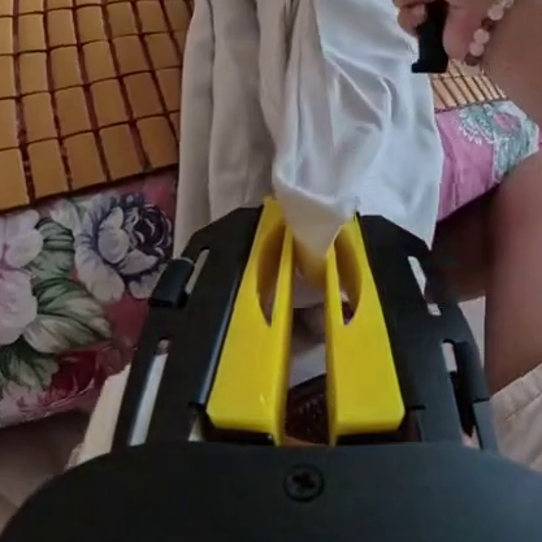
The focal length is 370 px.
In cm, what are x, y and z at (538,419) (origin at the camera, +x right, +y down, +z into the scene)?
(19.6, 12.4, 22.4)

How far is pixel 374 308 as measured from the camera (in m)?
0.08

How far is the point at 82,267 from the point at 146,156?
8.8cm

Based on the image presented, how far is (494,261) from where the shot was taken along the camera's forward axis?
39.9 centimetres

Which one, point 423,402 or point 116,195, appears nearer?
point 423,402

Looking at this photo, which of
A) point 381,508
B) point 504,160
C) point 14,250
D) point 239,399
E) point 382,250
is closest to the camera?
point 381,508

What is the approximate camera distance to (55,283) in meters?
0.21

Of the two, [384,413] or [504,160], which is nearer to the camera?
[384,413]

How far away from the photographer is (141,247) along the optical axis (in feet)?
0.78

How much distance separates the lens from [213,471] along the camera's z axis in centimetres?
5.6

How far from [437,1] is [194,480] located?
269mm

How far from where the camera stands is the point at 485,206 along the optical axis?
0.46 metres

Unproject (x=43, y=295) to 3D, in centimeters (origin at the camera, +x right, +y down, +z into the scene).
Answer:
(-14.2, 2.1, 21.0)

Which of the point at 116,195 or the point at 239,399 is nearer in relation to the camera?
the point at 239,399

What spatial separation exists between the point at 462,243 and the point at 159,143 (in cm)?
43.1

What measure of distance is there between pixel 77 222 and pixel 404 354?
219 millimetres

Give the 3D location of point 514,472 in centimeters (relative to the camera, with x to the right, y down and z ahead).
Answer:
(3.9, 3.6, 4.9)

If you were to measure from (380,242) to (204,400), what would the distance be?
0.06 meters

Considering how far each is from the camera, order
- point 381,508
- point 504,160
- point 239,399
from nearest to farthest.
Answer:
point 381,508
point 239,399
point 504,160

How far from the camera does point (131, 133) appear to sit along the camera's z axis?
24.4 cm

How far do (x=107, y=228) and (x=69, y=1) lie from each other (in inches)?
8.67

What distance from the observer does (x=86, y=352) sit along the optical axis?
0.749 ft

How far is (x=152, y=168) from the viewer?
24.5cm
